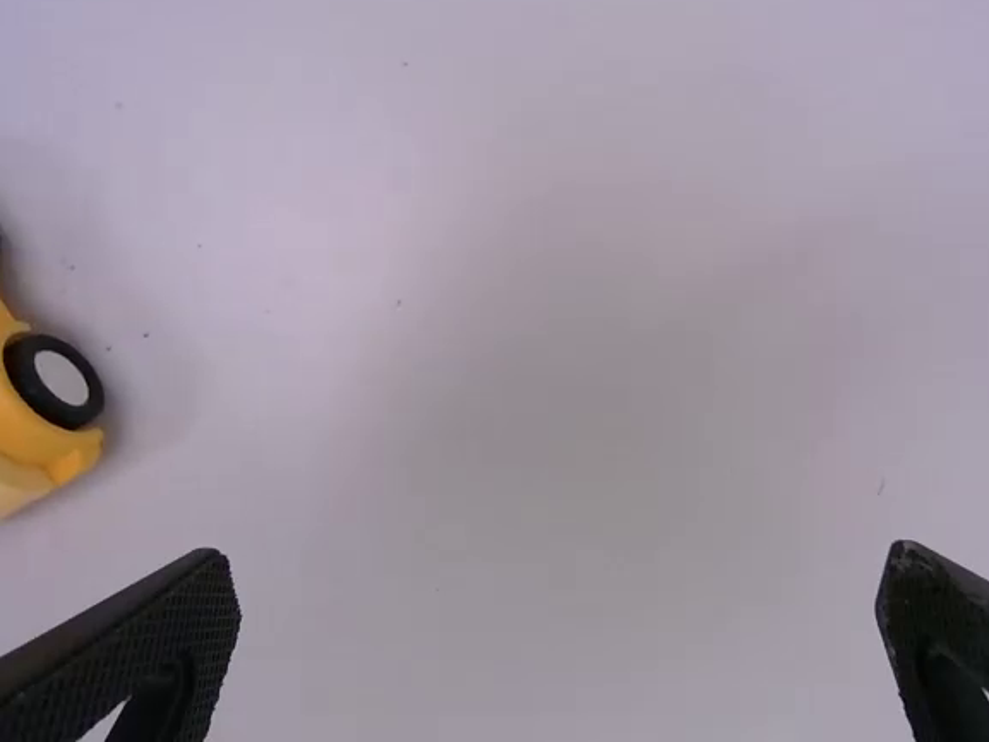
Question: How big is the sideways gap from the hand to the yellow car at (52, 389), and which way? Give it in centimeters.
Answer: 13 to the left

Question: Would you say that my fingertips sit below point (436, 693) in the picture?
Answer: no

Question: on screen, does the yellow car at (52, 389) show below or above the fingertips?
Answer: above

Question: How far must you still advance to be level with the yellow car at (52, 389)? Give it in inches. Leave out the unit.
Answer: 3

